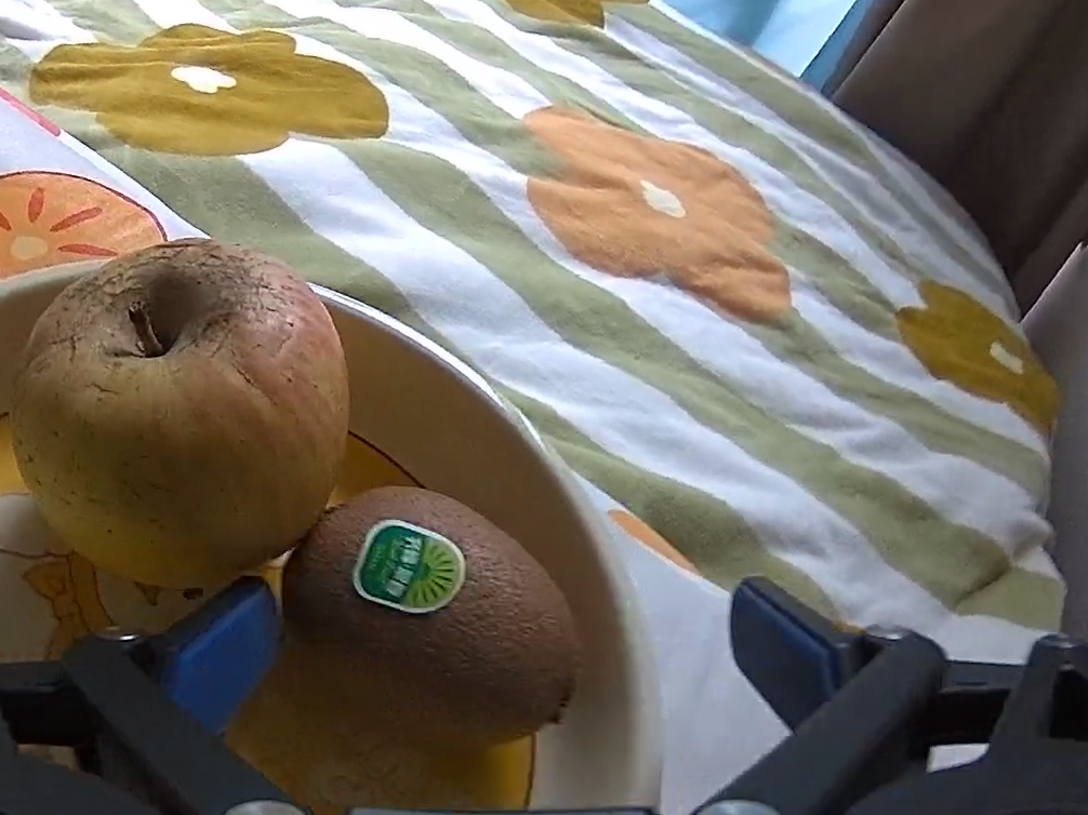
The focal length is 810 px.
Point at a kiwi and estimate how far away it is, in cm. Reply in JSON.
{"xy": [434, 620], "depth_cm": 14.8}
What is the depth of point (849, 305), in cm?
72.3
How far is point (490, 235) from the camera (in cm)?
59.6
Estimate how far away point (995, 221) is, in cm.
112.8
